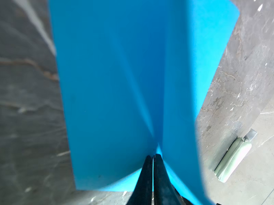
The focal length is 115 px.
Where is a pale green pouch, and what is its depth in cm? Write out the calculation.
Pixel: (232, 156)
Edge pixels: (217, 178), (253, 129)
Apparent size = sqrt((253 - 217)**2 + (178 - 129)**2) = 61 px
Physical size ~ 21.3 cm
Depth = focal length * physical size / apparent size = 115 * 21.3 / 61 = 40.2 cm
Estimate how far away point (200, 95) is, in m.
0.10
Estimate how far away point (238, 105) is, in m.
0.20
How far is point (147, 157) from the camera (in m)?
0.09
